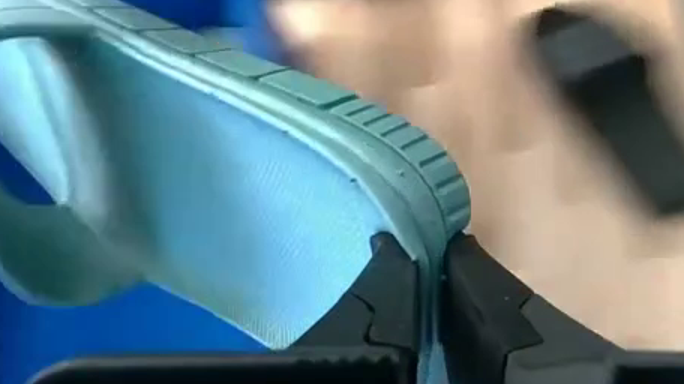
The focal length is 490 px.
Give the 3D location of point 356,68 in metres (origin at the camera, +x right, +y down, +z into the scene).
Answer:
(0.019, -0.161, 0.629)

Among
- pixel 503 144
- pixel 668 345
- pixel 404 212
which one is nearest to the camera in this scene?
pixel 404 212

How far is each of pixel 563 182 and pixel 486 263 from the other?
0.438m

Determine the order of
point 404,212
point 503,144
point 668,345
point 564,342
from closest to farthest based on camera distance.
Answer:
point 564,342, point 404,212, point 668,345, point 503,144

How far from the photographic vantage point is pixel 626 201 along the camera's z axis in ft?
1.462

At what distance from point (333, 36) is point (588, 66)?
34.2cm

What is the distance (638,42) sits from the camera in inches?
18.60

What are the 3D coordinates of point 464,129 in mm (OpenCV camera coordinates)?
(139, -71, 538)

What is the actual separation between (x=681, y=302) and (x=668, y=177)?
112 mm

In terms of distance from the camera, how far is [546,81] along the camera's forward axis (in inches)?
20.33

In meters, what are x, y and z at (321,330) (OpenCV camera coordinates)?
(-0.002, 0.018, 0.064)

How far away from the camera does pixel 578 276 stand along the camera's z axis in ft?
1.431

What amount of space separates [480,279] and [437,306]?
1.6 centimetres

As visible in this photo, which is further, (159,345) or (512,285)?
(159,345)

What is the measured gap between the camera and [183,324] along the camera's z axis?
533 millimetres

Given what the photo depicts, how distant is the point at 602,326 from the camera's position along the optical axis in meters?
0.413

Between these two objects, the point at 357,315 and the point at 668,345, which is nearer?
the point at 357,315

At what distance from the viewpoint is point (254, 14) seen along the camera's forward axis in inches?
17.07

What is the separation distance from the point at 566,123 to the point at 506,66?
103 millimetres

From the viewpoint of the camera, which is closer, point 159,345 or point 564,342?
point 564,342

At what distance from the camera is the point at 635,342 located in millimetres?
399

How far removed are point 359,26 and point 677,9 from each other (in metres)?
0.389

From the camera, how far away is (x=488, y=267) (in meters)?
0.083
